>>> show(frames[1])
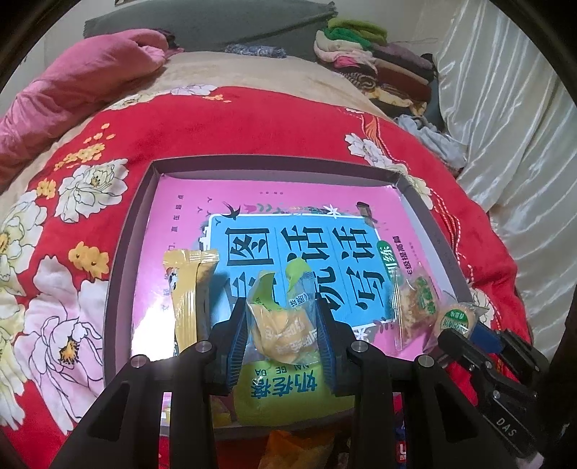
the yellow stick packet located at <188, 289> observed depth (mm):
118
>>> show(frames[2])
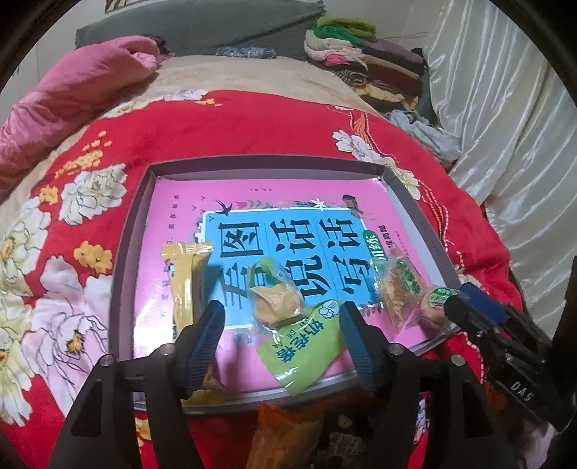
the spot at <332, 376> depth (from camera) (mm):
139
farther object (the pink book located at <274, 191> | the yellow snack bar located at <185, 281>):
pink book
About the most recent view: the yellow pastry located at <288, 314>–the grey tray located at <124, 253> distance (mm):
136
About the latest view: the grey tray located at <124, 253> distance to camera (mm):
144
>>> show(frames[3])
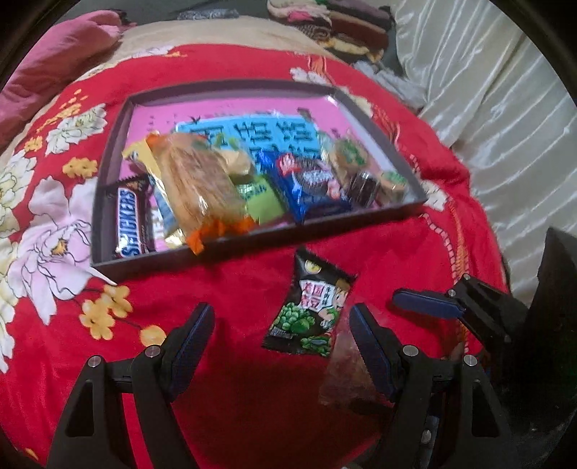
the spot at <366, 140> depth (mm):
256
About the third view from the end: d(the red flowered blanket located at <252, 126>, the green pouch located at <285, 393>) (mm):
347
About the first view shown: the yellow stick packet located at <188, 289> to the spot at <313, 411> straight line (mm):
98
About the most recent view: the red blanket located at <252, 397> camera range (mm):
119
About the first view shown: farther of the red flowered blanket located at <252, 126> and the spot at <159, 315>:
red flowered blanket located at <252, 126>
